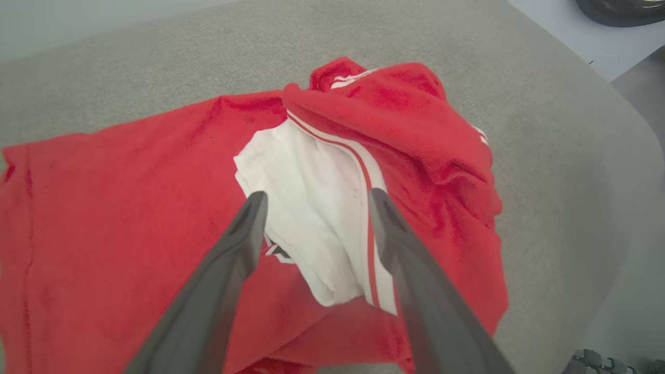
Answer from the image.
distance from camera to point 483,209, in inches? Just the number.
5.3
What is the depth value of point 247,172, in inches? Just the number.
7.0
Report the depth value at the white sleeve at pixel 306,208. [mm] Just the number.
171
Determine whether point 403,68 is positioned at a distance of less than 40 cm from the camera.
yes
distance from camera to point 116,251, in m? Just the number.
0.151
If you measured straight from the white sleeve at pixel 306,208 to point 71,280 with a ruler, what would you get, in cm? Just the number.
14.4
